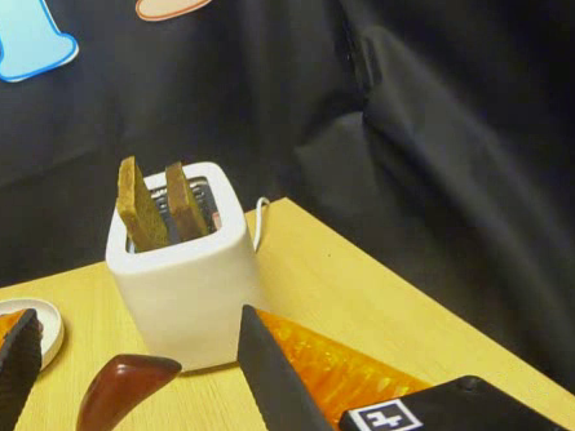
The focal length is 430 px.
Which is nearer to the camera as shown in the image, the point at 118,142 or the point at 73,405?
the point at 73,405

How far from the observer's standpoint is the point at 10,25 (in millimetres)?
491

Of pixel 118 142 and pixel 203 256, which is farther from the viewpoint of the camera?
pixel 118 142

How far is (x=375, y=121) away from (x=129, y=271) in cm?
60.0

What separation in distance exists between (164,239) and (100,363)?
0.19 metres

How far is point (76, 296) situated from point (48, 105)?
1.194 ft

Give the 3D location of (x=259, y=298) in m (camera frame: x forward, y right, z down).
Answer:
(0.347, -0.020, 0.080)

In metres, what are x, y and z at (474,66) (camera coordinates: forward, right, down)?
(0.607, 0.339, -0.251)

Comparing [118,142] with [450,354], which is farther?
[118,142]

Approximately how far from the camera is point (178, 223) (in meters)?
0.32

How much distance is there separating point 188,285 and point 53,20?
1.871 ft

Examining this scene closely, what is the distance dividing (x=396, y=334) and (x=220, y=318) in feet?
0.54

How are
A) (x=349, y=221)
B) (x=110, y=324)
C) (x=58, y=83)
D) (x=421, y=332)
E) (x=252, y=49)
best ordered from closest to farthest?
(x=421, y=332)
(x=110, y=324)
(x=58, y=83)
(x=252, y=49)
(x=349, y=221)

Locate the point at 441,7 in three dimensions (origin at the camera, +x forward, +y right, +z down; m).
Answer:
(0.585, 0.295, -0.363)

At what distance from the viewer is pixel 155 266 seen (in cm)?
29.3

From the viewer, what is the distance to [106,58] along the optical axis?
60.1 cm

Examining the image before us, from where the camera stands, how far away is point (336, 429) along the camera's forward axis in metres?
0.09

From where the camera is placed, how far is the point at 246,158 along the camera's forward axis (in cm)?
80.9

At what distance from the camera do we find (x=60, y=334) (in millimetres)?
409

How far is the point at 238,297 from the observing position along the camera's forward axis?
13.02 inches

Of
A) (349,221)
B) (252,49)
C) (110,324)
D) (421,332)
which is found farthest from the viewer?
(349,221)

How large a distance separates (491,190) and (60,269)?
2.558ft

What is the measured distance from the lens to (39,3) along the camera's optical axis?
0.51 meters
